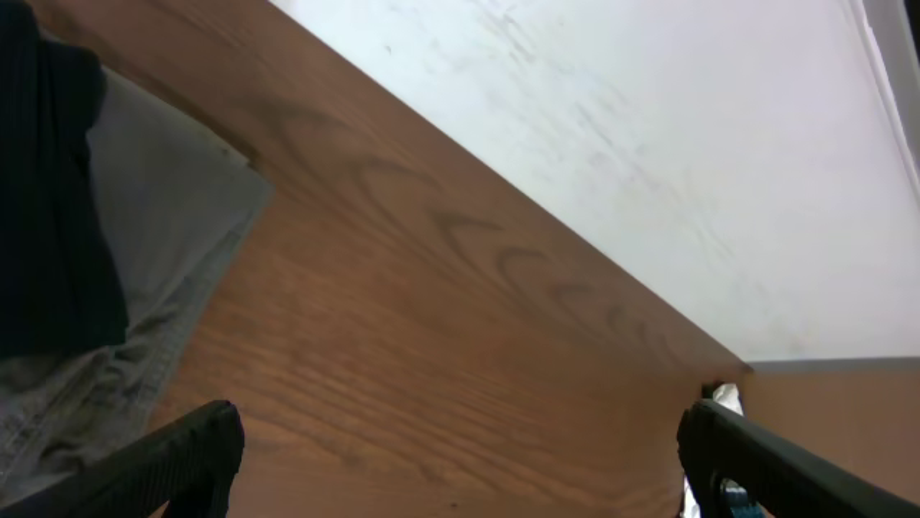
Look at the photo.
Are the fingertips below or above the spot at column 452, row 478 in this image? Above
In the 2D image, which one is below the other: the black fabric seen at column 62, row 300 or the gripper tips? The gripper tips
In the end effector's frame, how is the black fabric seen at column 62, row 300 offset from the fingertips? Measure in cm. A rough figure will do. left by 20, down by 5, forward by 12
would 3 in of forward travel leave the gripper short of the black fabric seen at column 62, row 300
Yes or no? Yes
